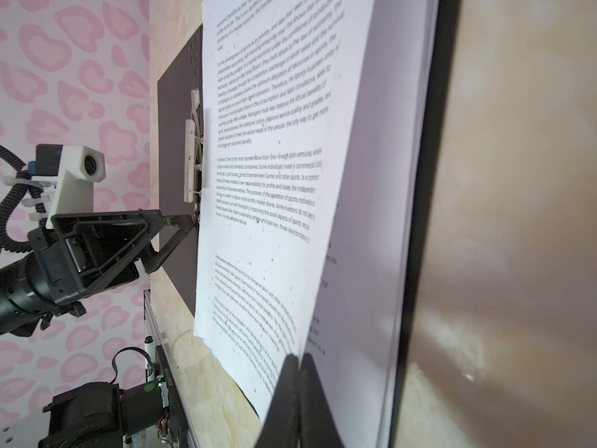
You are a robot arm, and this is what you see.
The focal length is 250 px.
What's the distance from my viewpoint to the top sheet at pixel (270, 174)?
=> 15.8 cm
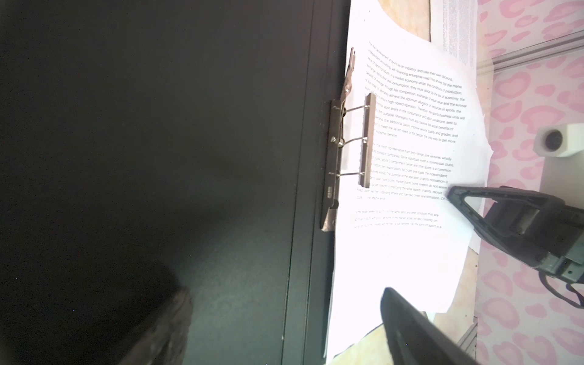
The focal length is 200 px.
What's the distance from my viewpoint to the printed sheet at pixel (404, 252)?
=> 25.1 cm
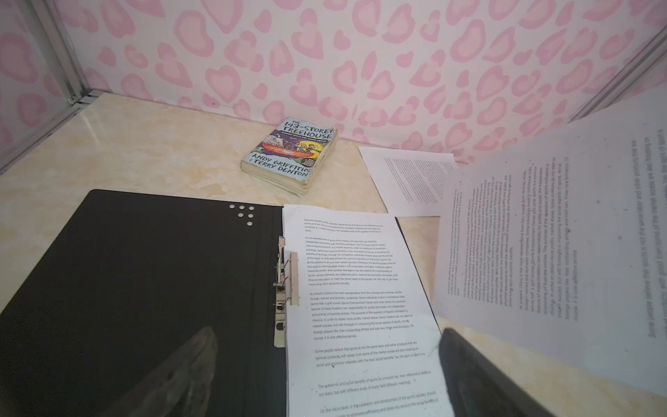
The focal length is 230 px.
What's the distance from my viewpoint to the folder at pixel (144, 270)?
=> 27.8 cm
